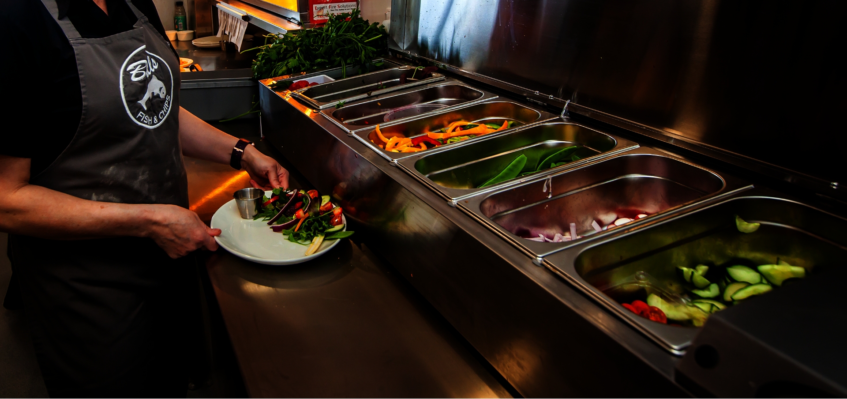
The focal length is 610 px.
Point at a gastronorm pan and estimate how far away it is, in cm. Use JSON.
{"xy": [595, 200], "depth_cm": 70.3}
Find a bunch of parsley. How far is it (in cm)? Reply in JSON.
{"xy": [323, 47], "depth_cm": 113.0}
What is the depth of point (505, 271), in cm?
53.0
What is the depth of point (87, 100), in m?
0.582
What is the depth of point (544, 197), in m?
0.674
